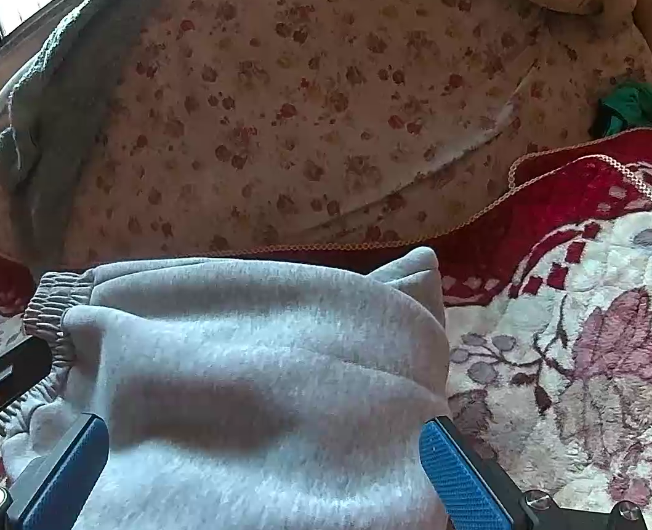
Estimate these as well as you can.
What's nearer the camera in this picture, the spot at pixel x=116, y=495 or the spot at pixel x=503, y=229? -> spot at pixel x=116, y=495
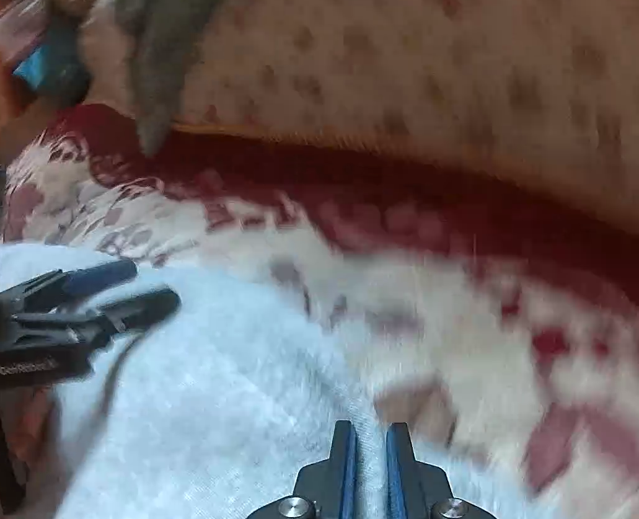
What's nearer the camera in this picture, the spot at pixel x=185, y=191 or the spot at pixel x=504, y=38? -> spot at pixel x=504, y=38
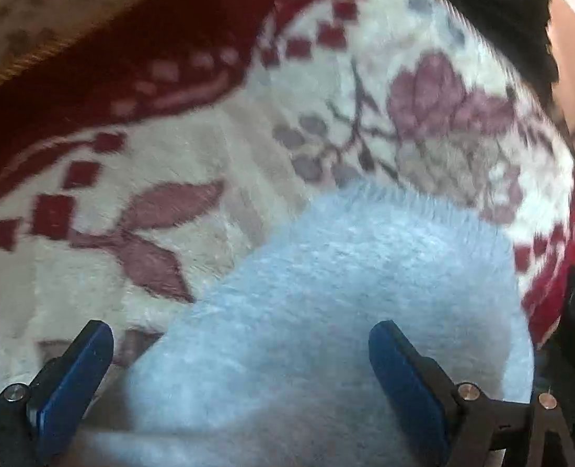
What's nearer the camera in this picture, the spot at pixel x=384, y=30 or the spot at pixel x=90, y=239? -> spot at pixel x=90, y=239
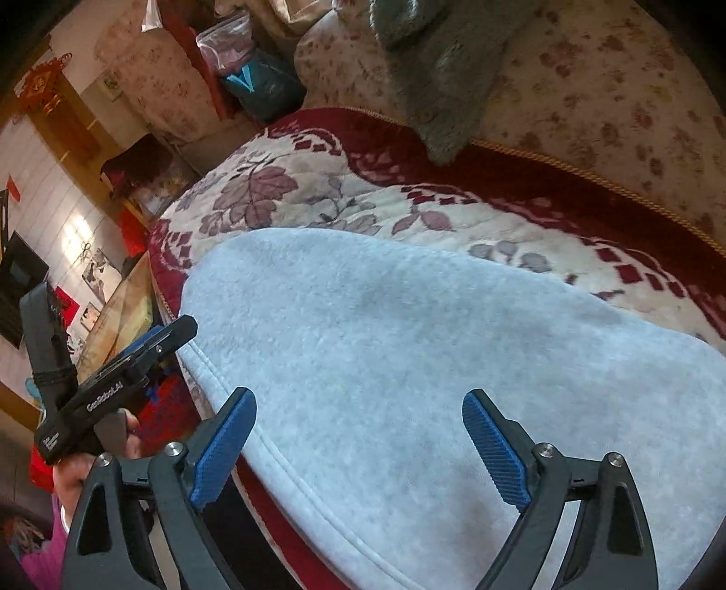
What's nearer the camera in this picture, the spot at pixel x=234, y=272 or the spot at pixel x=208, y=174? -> spot at pixel x=234, y=272
